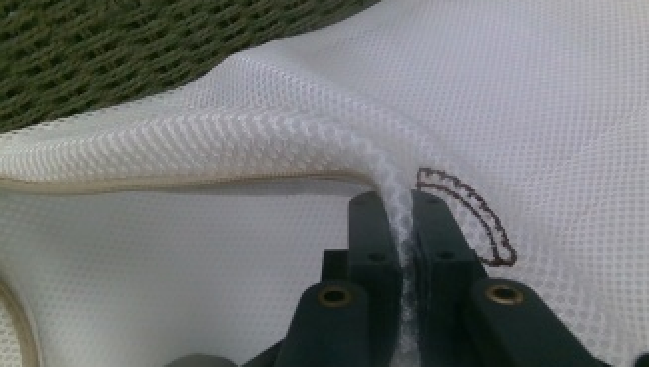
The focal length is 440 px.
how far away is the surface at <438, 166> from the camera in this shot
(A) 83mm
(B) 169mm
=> B
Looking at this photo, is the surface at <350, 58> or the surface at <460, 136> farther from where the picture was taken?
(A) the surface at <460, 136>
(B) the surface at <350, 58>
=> B
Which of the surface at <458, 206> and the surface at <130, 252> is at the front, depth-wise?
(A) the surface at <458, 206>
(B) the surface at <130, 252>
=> A
